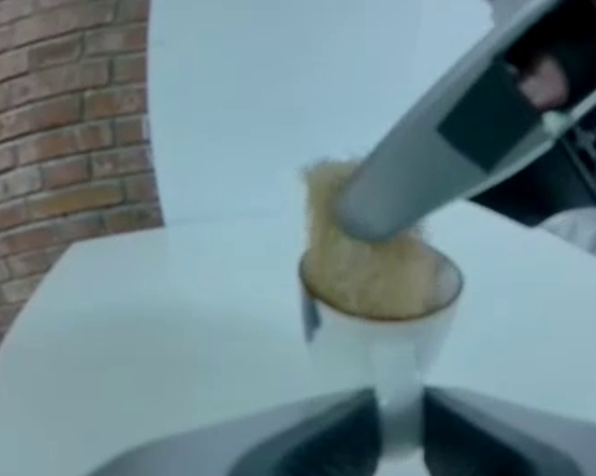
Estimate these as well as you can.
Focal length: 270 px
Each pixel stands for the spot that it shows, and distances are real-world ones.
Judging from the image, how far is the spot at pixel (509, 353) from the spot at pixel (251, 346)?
around 21.2 cm
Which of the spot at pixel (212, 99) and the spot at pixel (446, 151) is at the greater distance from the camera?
the spot at pixel (212, 99)
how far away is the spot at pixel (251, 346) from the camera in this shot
around 20.4 cm
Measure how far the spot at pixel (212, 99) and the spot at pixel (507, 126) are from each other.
around 39.8 cm
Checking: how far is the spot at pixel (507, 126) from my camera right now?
around 4.7 cm
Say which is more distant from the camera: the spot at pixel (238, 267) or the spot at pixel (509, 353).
the spot at pixel (238, 267)
